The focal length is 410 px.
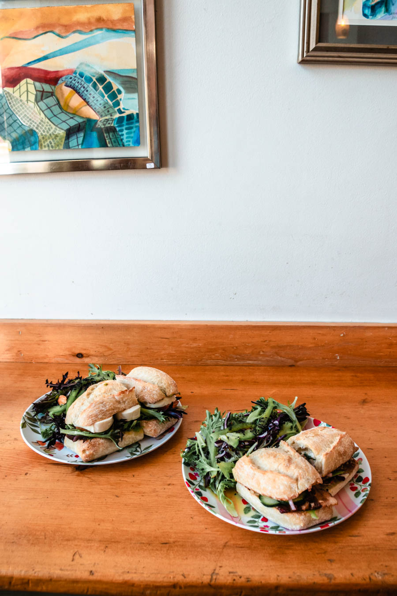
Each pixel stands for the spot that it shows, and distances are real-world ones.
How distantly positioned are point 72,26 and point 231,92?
1.58 feet

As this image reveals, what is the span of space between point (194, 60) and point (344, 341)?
0.95m

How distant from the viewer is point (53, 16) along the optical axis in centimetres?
115

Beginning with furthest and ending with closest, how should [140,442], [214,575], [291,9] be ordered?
[291,9] → [140,442] → [214,575]

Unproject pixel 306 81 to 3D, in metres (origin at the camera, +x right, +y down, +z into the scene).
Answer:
(0.31, -0.62, 1.16)

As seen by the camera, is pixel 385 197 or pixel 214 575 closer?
pixel 214 575

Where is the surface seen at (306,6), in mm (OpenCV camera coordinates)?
(287, -774, 1087)

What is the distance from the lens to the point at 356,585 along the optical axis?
0.57 metres

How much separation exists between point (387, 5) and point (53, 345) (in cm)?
137

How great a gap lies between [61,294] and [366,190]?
102 cm

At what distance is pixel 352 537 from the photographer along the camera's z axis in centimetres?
65

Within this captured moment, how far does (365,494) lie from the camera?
70 cm

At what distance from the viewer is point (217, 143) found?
121cm

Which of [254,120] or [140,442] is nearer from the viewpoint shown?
[140,442]

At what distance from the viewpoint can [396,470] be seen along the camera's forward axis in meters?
0.80

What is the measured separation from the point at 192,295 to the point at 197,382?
289 millimetres

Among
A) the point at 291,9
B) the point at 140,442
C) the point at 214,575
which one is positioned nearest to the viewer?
the point at 214,575

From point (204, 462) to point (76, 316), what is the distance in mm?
772

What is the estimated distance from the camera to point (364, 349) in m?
1.28

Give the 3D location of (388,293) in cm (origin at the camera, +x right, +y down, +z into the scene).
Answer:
(61, -1, 130)

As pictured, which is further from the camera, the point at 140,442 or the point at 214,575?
the point at 140,442

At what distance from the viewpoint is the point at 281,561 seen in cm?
61

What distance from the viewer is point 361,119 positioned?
118 cm
